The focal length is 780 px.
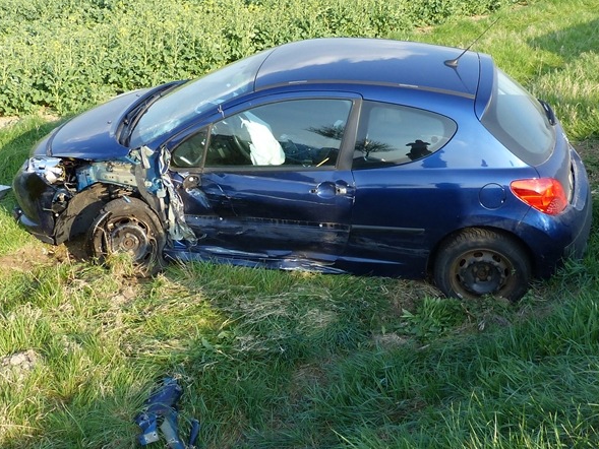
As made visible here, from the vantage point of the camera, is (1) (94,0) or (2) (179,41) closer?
(2) (179,41)

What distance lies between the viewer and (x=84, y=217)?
5.39 meters

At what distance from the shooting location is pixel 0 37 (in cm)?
1255

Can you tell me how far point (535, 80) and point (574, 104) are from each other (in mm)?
853

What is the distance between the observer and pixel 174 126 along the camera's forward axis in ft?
17.0

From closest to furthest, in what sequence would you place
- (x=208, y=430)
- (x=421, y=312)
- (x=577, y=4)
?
(x=208, y=430) → (x=421, y=312) → (x=577, y=4)

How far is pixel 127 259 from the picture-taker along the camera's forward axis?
529cm

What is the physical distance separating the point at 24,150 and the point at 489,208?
4.74 meters

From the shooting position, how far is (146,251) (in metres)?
5.37

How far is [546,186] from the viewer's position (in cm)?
476

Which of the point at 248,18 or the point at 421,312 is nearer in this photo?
the point at 421,312

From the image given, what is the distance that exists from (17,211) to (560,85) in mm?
5794

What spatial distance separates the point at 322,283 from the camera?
16.9ft

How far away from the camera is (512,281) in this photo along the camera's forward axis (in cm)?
496

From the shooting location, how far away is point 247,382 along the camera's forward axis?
4.22 m

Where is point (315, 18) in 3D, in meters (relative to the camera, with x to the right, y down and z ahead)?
(0.26, -3.35, 12.46)

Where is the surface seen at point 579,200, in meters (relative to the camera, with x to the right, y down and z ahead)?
(1.78, -0.16, 5.02)

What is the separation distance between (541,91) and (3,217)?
5.66m

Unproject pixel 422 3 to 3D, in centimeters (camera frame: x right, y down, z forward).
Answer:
(226, -406, 1411)

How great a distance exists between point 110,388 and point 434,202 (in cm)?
218

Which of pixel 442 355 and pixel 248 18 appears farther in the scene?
pixel 248 18

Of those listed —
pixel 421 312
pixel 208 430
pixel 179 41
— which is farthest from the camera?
pixel 179 41

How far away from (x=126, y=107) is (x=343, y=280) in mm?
2278
